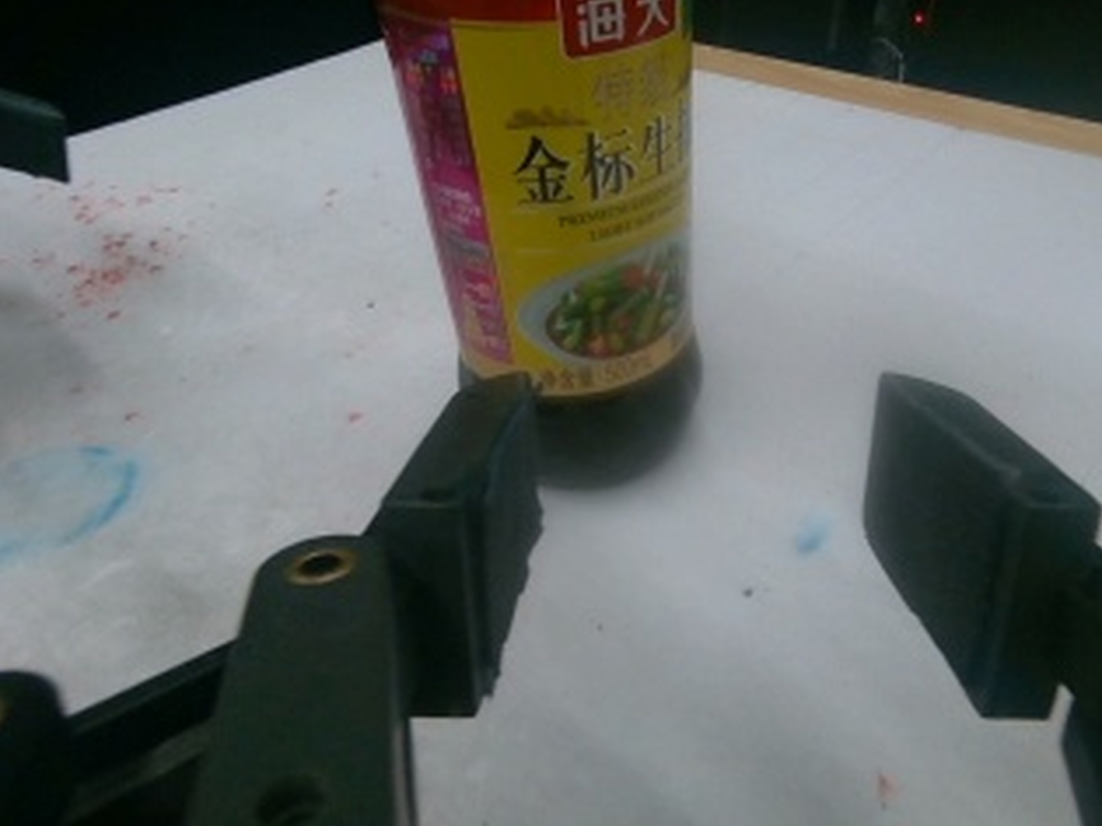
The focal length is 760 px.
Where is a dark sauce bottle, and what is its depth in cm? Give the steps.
Pixel: (557, 215)
Endpoints: (436, 239), (688, 231)
Size in the image = sqrt((688 - 436)^2 + (239 - 231)^2) = 252 px
True size: about 5.4 cm
Depth = focal length * true size / size in the image = 760 * 5.4 / 252 = 16.3 cm
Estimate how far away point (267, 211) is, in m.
0.342
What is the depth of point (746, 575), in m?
0.181
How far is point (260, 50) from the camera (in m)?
0.967
